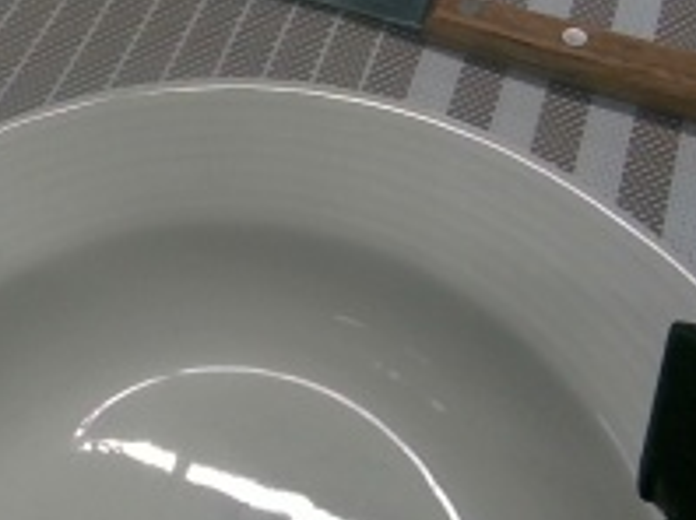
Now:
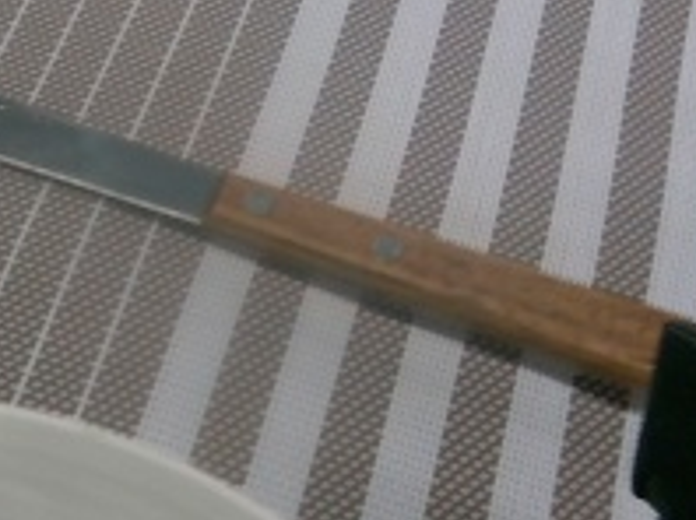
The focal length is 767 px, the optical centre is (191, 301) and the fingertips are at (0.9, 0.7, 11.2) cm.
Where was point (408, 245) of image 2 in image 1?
[591, 35]
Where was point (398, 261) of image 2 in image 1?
[584, 47]
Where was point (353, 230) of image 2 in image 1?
[545, 25]
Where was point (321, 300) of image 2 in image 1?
[516, 86]
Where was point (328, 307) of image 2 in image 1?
[522, 91]
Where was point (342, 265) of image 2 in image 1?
[538, 51]
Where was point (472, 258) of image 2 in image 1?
[643, 44]
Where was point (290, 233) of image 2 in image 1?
[496, 28]
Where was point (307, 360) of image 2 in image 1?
[508, 127]
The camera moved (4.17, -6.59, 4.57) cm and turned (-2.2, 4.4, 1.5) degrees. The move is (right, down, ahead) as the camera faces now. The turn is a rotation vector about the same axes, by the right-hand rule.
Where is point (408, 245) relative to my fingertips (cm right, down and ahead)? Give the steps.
Same point in image 1: (591, 35)
Lens distortion: small
Without the rotation = (591, 35) rotated by (2.2, -4.4, -1.5) degrees = (517, 2)
Parallax in y = 2 − 245 = -243 px
Pixels from centre = 2 − 301 = -299 px
Depth = (focal length × move down − pixels from centre × move ahead) ÷ parallax = (767 × (-6.59) − (-299) × 4.57) ÷ (-243) = (-5054.53 − (-1366.43)) ÷ (-243) = -3688.1 ÷ (-243) = 15.2 cm
Right of the camera = (x − centre x) × depth ÷ focal length = (408 − 191) × 15.2 ÷ 767 = 4.3 cm
Down from the camera = (y − centre y) × depth ÷ focal length = (245 − 301) × 15.2 ÷ 767 = -1.1 cm
From the fingertips = (right, down, depth) − fingertips = (4.3, -1.1, 15.2) − (0.9, 0.7, 11.2) = (3.4, -1.8, 4.0) cm
Between the fingers? no
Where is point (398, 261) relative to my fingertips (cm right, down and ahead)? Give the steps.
Same point in image 1: (584, 47)
Lens distortion: small
Without the rotation = (584, 47) rotated by (2.2, -4.4, -1.5) degrees = (510, 14)
Parallax in y = 14 − 261 = -247 px
Pixels from centre = 14 − 301 = -287 px
Depth = (focal length × move down − pixels from centre × move ahead) ÷ parallax = (767 × (-6.59) − (-287) × 4.57) ÷ (-247) = (-5054.53 − (-1311.59)) ÷ (-247) = -3742.94 ÷ (-247) = 15.2 cm
Right of the camera = (x − centre x) × depth ÷ focal length = (398 − 191) × 15.2 ÷ 767 = 4.1 cm
Down from the camera = (y − centre y) × depth ÷ focal length = (261 − 301) × 15.2 ÷ 767 = -0.8 cm
From the fingertips = (right, down, depth) − fingertips = (4.1, -0.8, 15.2) − (0.9, 0.7, 11.2) = (3.2, -1.5, 4.0) cm
Between the fingers? no
